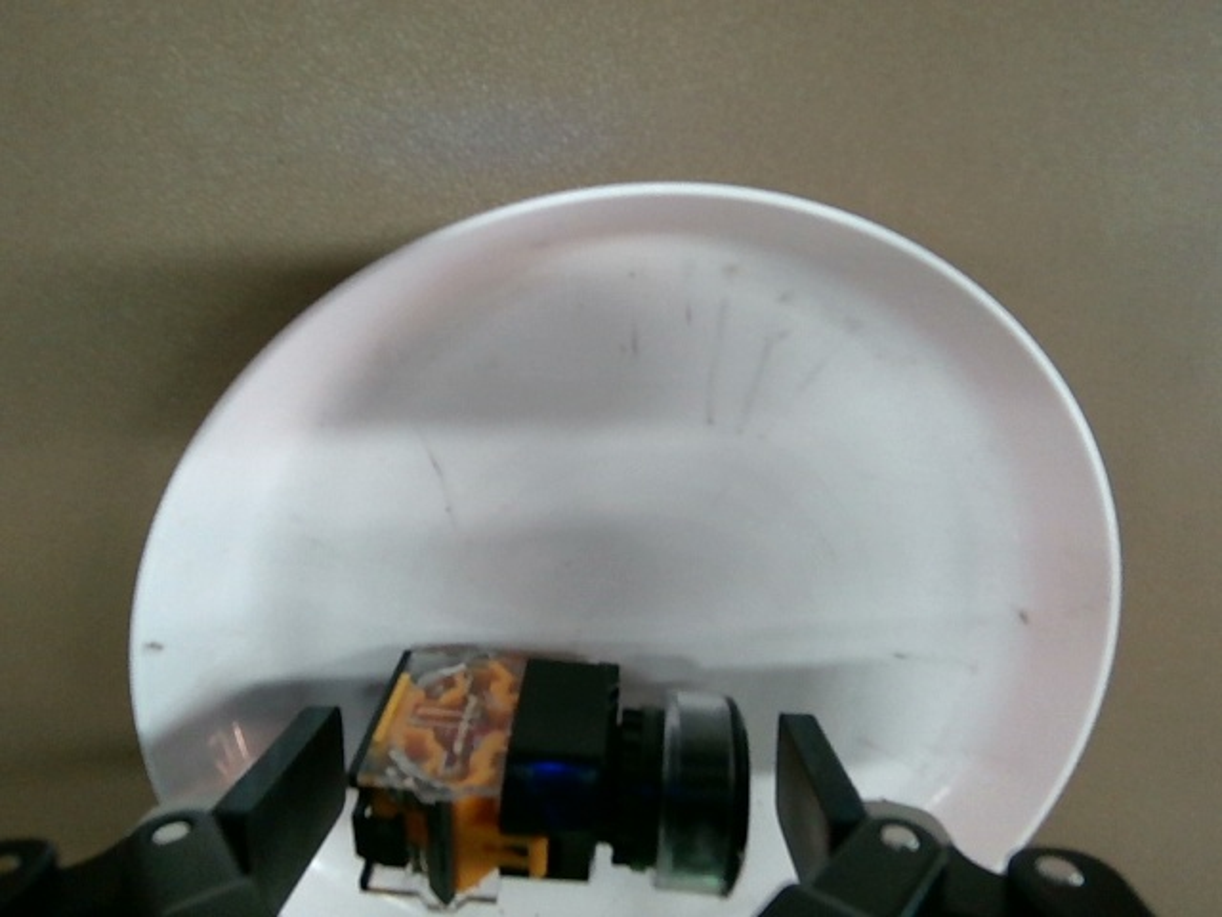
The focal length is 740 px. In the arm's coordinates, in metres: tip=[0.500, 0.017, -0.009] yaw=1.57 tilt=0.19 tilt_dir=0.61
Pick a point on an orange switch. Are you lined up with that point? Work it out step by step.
Orange switch: pixel (547, 774)
Going straight down, the gripper lands at: (567, 730)
Offset right in the picture: about -0.005 m
Offset up in the picture: about 0.019 m (measured in the arm's xy plane; from this camera angle, the point appears below the landing spot)
Picture right, in the arm's axes = (cos(yaw), sin(yaw)) = (cos(1.57), sin(1.57)) = (0.001, 1.000)
Picture up, in the arm's axes = (-sin(yaw), cos(yaw)) = (-1.000, 0.001)
Move = offset right * picture right + offset up * picture up = -0.005 * (0.001, 1.000) + 0.019 * (-1.000, 0.001) = (-0.019, -0.005) m
Goal = tip + move = (0.500, 0.017) + (-0.019, -0.005) = (0.481, 0.012) m
Length of the move = sqrt((-0.019)^2 + (-0.005)^2) = 0.01965 m
Lined up (within 0.02 m)? 0.01965 < 0.02, so yes
